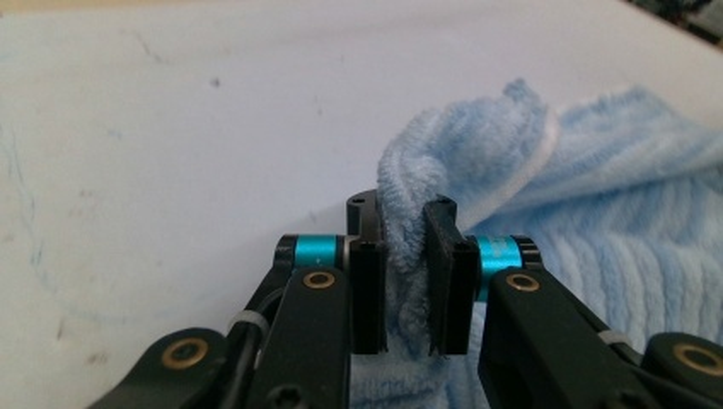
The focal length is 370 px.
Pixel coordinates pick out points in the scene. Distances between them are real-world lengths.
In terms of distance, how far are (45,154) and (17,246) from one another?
0.044 meters

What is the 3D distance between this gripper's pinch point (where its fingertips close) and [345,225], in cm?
4.5

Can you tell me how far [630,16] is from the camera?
0.454 m

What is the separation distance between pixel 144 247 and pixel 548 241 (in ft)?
0.517

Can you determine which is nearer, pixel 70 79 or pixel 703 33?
pixel 70 79

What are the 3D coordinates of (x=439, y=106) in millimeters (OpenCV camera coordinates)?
(49, -59, 227)

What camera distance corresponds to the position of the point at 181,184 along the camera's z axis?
0.496 ft

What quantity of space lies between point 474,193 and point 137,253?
12.3 cm

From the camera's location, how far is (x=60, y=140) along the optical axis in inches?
6.03

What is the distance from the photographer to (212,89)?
0.637 ft

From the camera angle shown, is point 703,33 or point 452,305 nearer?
point 452,305

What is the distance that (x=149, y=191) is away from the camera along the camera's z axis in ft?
0.478

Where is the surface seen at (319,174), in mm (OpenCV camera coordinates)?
(-19, -13, 170)

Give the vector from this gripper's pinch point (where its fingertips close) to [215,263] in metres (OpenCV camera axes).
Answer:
(-0.062, 0.015, 0.020)

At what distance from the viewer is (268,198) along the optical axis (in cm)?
15.6

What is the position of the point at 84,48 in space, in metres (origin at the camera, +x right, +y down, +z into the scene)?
(-0.147, -0.082, 0.195)

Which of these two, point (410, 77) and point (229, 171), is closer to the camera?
point (229, 171)

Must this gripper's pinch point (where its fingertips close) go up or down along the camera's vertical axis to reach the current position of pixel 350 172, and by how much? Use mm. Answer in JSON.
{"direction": "up", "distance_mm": 21}

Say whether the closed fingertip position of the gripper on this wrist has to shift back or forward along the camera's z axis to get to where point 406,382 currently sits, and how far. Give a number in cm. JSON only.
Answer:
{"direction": "back", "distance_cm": 2.1}

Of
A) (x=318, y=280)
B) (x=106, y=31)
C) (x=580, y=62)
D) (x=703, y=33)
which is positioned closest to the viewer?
(x=318, y=280)

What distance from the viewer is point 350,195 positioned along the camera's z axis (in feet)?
0.546

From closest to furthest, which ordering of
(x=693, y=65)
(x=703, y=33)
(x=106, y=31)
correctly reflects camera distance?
1. (x=106, y=31)
2. (x=693, y=65)
3. (x=703, y=33)

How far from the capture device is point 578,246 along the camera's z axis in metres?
0.152

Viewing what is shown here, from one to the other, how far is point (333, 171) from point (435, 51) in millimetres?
157

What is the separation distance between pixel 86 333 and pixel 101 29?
0.598 ft

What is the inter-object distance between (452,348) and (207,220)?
0.103 meters

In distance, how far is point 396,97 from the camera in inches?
8.80
